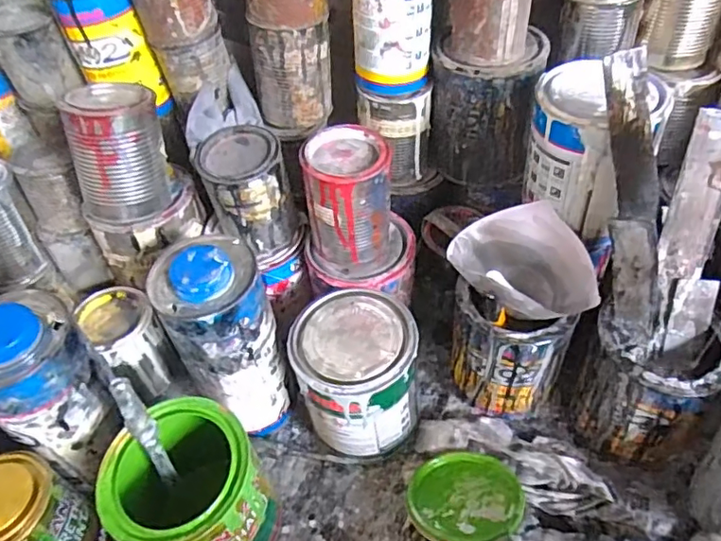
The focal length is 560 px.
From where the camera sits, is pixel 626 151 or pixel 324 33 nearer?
pixel 626 151

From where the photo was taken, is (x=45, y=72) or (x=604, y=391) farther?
(x=45, y=72)

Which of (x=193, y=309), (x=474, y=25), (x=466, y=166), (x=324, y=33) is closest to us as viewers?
(x=193, y=309)

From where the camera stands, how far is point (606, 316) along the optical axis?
0.47 metres

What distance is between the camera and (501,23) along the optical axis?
46.0cm

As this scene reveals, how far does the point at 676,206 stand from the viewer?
0.43 metres

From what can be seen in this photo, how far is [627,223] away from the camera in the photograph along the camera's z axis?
40.3cm

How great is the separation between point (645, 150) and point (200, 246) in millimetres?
349

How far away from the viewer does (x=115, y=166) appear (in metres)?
0.47

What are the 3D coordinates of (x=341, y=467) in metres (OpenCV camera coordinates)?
(-0.018, 0.181, 0.532)

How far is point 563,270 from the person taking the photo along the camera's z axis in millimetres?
490

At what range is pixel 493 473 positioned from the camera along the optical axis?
1.638 feet

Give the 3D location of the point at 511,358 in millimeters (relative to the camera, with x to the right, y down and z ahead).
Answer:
(127, 74, 476)

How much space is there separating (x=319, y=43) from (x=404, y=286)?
241 millimetres

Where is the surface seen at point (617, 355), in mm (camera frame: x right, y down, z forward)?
(203, 66, 446)

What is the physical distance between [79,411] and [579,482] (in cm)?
41.0

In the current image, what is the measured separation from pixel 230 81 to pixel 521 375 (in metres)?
0.39

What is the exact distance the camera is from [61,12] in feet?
1.60

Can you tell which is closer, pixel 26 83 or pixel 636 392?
pixel 636 392

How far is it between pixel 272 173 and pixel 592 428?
36.5 cm

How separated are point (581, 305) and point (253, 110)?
1.196 ft

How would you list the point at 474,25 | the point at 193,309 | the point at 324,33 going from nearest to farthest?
the point at 193,309 → the point at 474,25 → the point at 324,33

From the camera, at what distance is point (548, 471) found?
1.623ft
